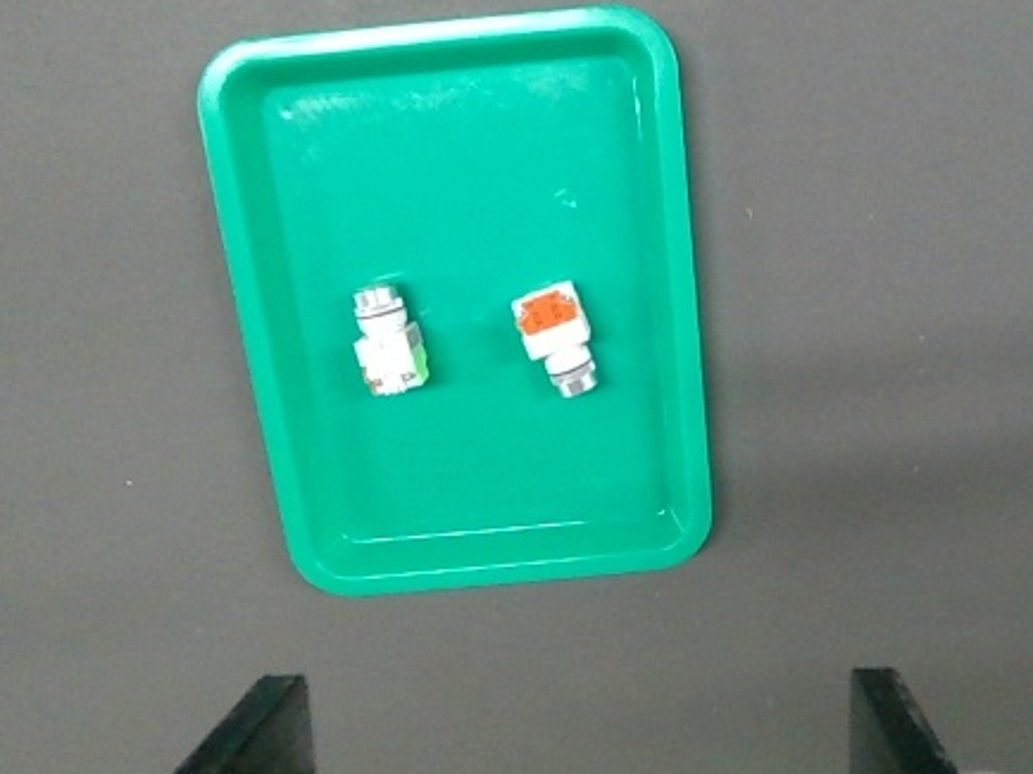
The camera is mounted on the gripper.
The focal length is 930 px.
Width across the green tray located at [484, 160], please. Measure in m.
Best guess: 0.262 m.
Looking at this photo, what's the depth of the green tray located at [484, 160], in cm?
Maybe 53.6 cm.
